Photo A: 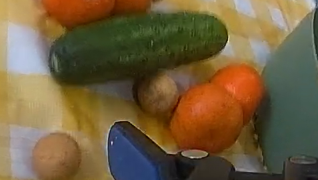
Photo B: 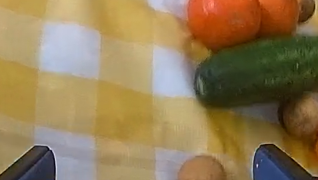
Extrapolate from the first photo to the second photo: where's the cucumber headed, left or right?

right

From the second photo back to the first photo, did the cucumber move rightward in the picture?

no

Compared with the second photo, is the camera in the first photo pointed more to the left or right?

right

